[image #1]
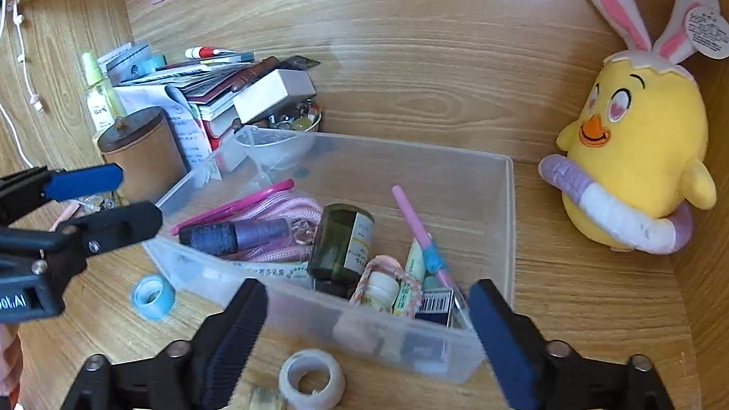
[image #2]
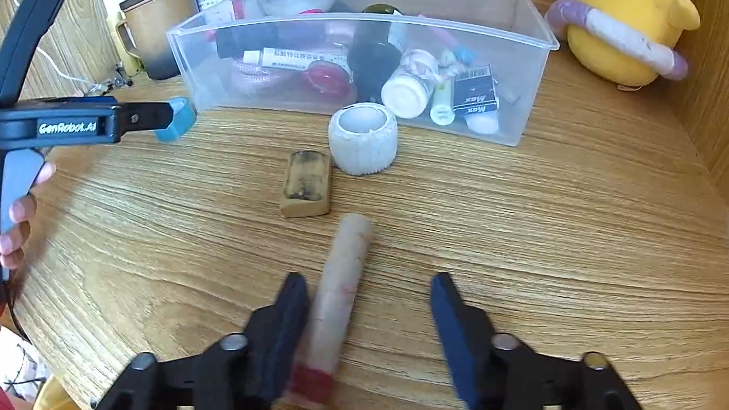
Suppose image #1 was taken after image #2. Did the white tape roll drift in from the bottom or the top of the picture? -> the top
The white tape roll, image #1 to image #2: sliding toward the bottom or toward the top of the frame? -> toward the top
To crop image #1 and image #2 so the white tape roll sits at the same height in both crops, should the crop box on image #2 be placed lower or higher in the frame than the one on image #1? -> higher
